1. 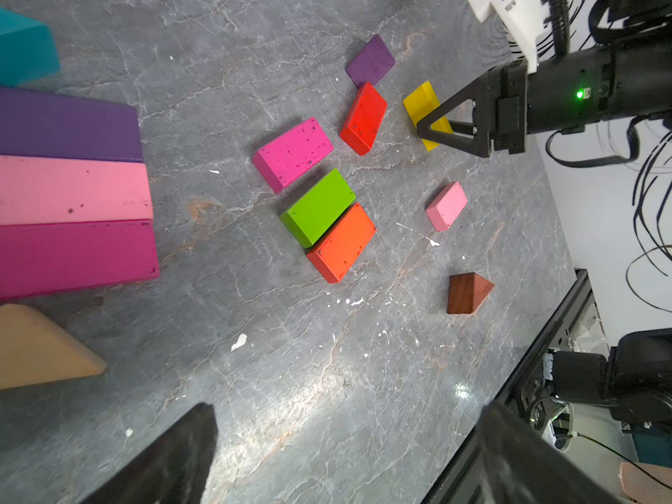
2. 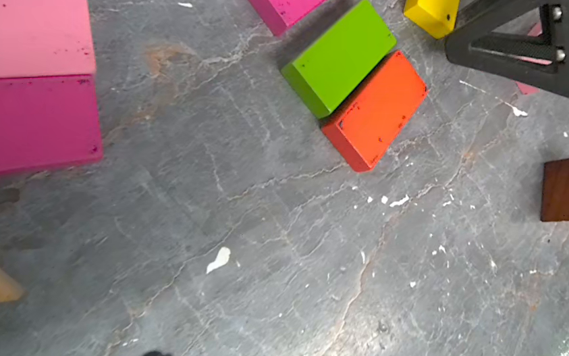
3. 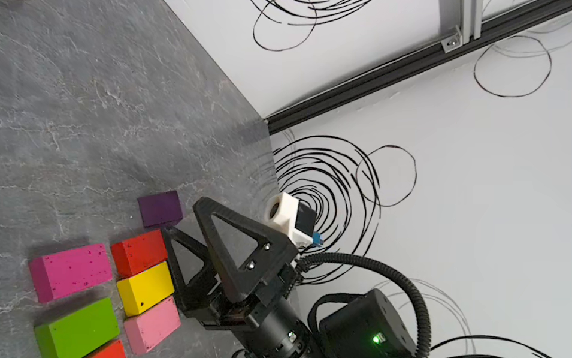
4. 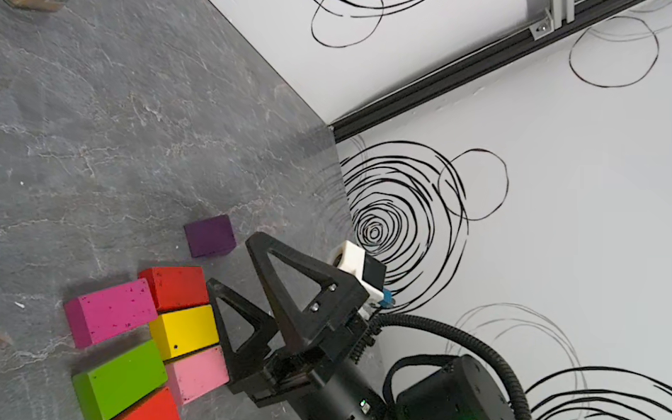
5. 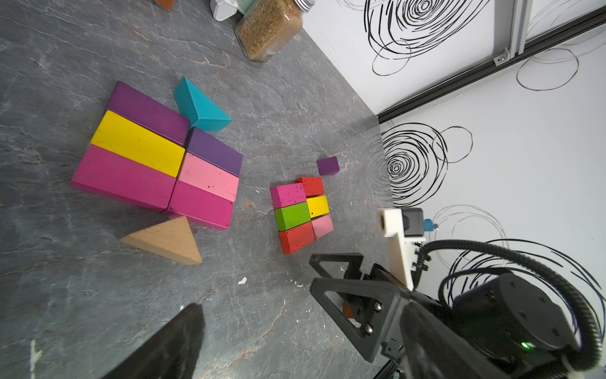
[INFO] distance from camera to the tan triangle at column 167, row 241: 16 cm
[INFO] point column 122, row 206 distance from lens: 17 cm
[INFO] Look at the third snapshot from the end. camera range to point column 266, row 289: 32 cm
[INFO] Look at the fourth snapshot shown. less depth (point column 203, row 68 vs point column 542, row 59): point column 203, row 68
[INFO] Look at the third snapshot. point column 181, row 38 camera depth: 61 cm
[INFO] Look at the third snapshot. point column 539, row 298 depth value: 70 cm
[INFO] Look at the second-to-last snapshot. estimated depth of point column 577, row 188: 79 cm
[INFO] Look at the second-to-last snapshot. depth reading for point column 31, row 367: 24 cm
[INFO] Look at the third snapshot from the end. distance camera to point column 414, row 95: 90 cm
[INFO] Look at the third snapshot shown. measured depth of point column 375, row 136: 90 cm
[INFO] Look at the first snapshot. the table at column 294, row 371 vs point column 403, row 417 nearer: the table at column 294, row 371
